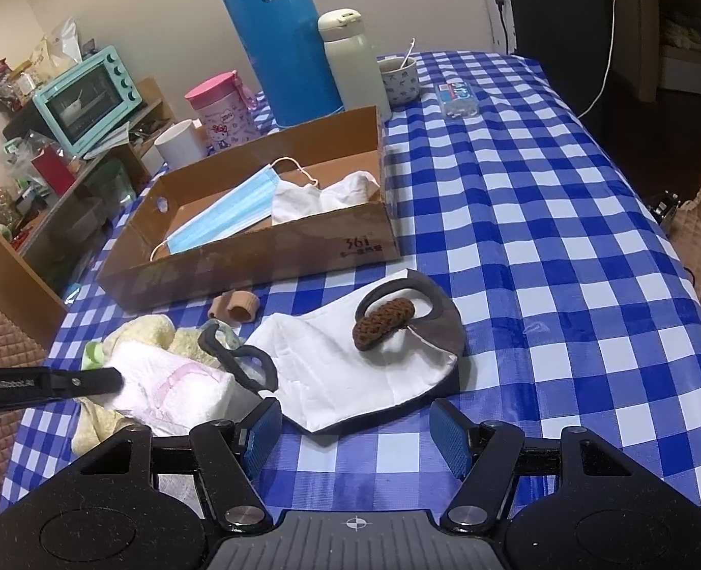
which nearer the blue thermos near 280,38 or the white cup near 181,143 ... The blue thermos.
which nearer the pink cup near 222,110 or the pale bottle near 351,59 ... The pale bottle.
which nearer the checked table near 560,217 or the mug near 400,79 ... The checked table.
